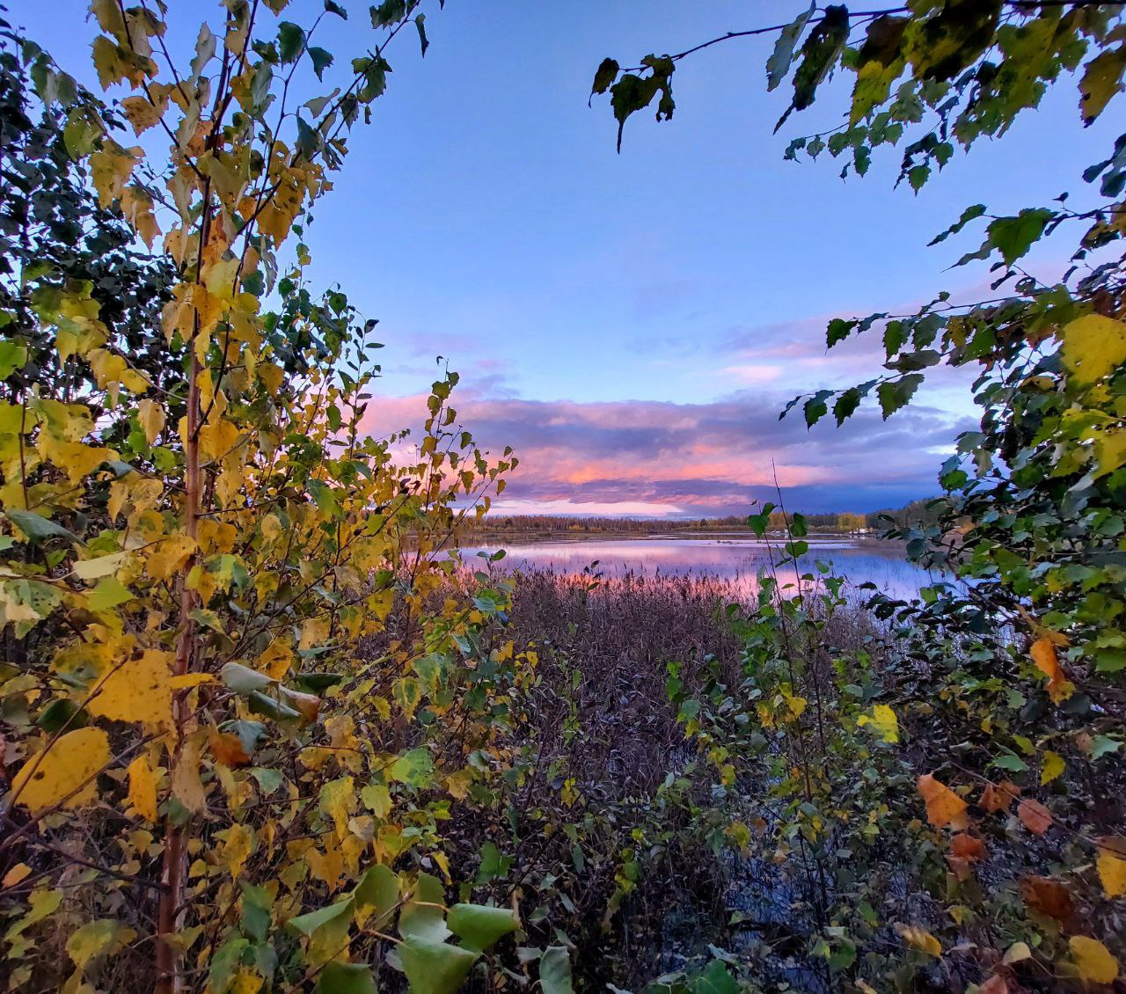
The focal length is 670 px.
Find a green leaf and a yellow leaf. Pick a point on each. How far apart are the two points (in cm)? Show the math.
Green leaf: at (481, 924), depth ≈ 36.3 cm
Yellow leaf: at (63, 771), depth ≈ 38.1 cm
Difference across the image ≈ 25.2 cm
Depth difference = 38.1 - 36.3 = 1.8 cm
Distance = √(difference across the image² + depth difference²) = √(25.2² + 1.8²) = 25.3 cm
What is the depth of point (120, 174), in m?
0.548
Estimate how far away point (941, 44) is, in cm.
44.4
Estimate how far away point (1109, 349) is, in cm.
47.3
